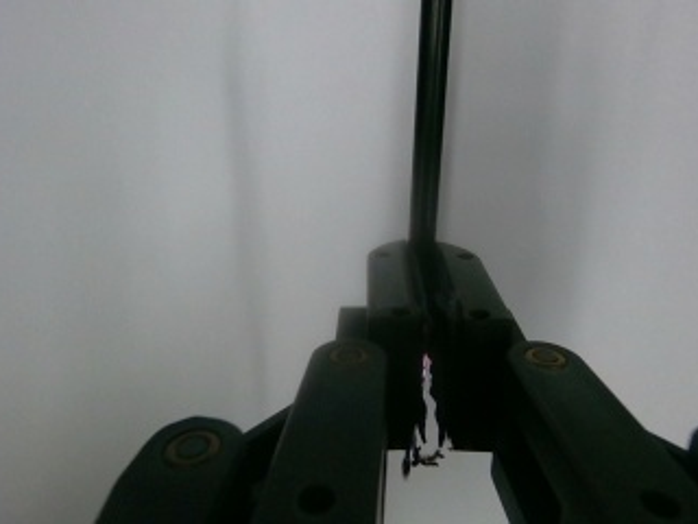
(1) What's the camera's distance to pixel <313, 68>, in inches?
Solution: 7.1 in
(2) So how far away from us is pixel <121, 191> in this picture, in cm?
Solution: 18.4 cm
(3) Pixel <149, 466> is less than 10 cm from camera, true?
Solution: Yes
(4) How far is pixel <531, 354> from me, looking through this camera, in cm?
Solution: 7.2 cm
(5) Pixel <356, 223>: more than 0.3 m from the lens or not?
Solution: No
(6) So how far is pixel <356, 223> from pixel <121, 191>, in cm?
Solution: 9.1 cm
